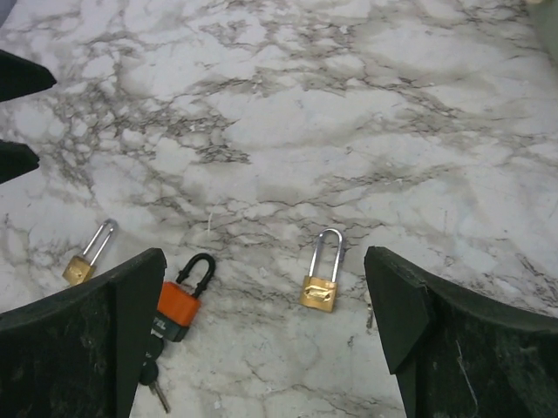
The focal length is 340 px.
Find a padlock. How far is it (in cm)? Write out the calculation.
Location: (318, 293)
Endpoints: (315, 307), (333, 228)
Size in pixels = √((333 - 315)² + (307 - 228)²) = 81 px
Real size ≈ 7.4 cm
Depth = focal length × real size / size in pixels = 340 × 7.4 / 81 = 31.1 cm
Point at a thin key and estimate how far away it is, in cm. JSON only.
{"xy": [150, 370], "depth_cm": 32.3}
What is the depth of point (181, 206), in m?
0.373
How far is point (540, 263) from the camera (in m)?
0.266
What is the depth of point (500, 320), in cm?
6.8
